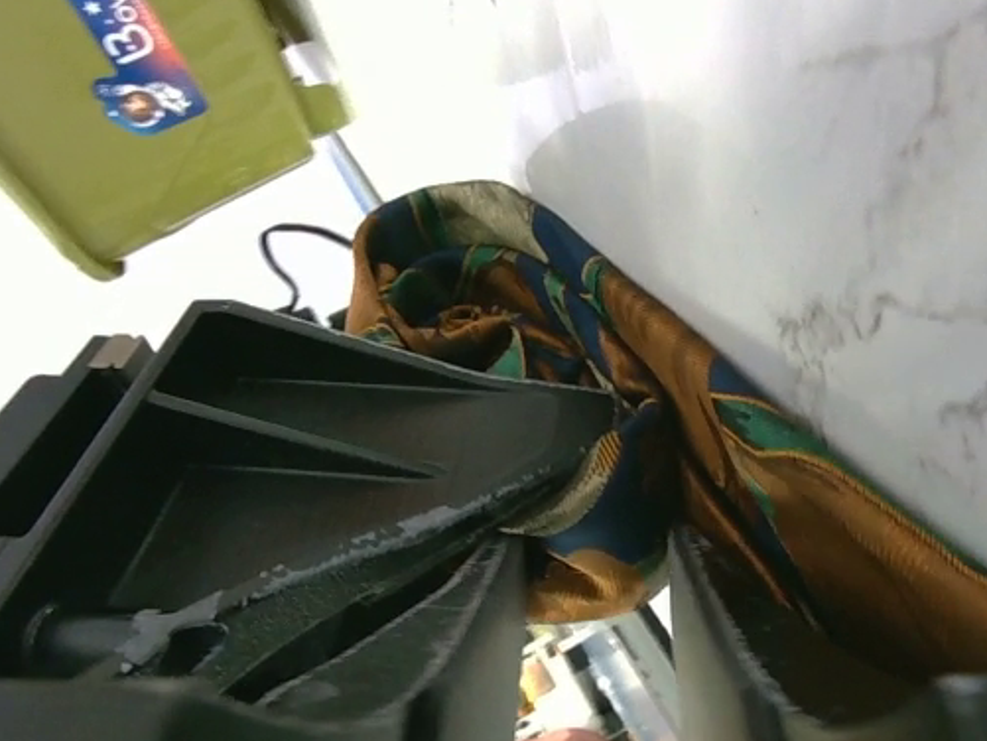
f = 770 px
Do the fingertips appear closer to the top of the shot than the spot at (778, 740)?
yes
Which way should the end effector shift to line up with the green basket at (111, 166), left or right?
left
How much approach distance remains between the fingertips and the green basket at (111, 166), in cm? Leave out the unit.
27.8
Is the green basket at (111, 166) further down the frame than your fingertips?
no
